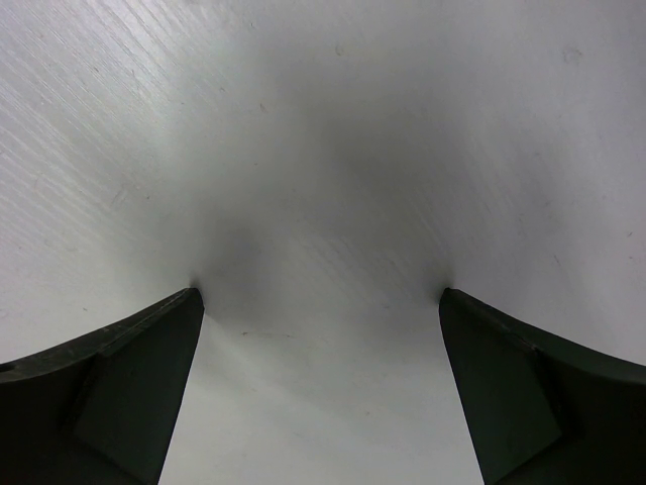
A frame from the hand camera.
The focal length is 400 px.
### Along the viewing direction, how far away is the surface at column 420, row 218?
12.8 cm

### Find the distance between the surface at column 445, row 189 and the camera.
12.2 cm

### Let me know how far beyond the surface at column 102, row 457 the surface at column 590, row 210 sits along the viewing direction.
4.2 cm

